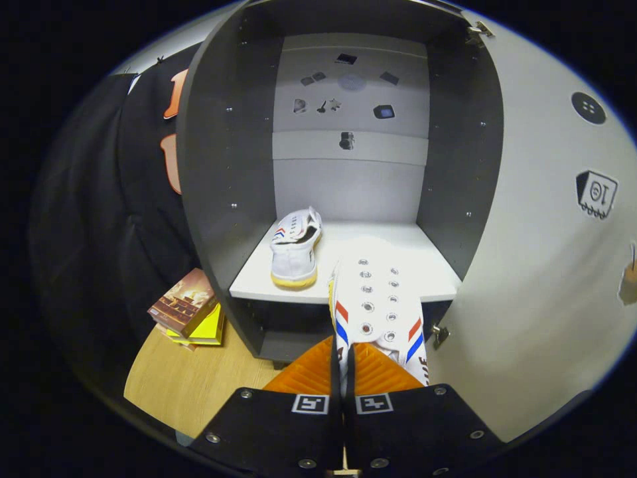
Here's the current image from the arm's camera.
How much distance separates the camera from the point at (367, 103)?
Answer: 38.2 centimeters
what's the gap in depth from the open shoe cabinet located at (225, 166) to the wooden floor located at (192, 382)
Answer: 9.0 centimeters
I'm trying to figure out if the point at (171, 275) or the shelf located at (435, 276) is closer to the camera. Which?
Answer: The shelf located at (435, 276)
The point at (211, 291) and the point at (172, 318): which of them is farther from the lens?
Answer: The point at (211, 291)
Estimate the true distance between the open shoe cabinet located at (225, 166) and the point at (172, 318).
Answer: 48.9 centimeters
